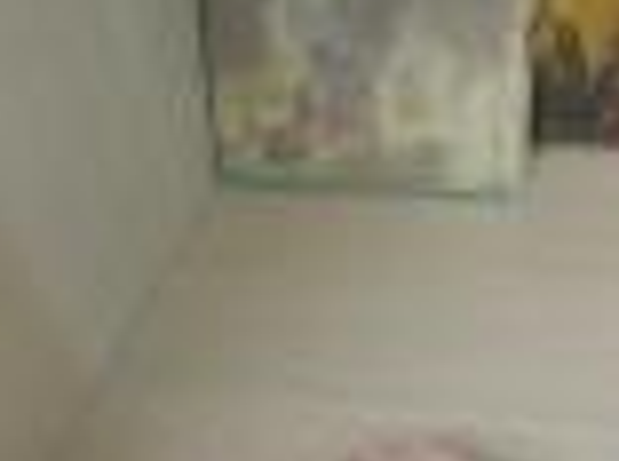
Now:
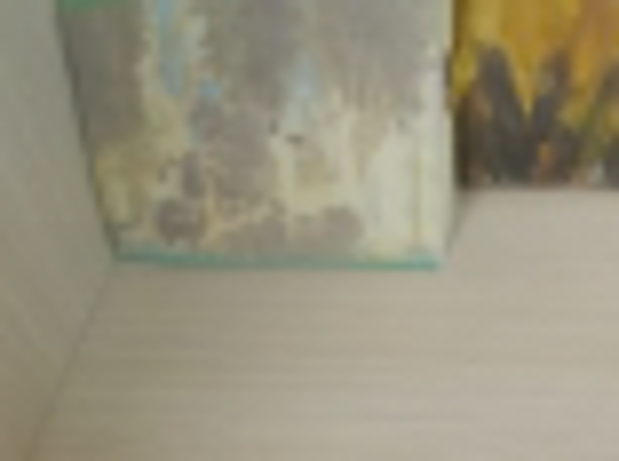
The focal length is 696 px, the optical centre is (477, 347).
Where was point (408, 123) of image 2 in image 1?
[496, 71]
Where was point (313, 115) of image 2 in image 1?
[417, 58]
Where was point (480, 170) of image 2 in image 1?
[550, 126]
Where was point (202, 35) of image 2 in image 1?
out of view
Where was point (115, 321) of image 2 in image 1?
[217, 229]
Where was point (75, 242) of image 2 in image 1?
[189, 156]
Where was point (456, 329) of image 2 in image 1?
[526, 247]
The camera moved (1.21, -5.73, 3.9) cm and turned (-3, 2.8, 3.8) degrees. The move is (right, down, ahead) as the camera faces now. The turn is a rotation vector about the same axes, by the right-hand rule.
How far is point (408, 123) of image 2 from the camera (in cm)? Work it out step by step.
In image 1: (496, 71)
Lens distortion: too large to triangulate
Depth by eye ≈ 26.4 cm
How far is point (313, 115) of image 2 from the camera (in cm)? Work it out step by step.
In image 1: (417, 58)
Lens distortion: too large to triangulate
Depth by eye ≈ 26.2 cm
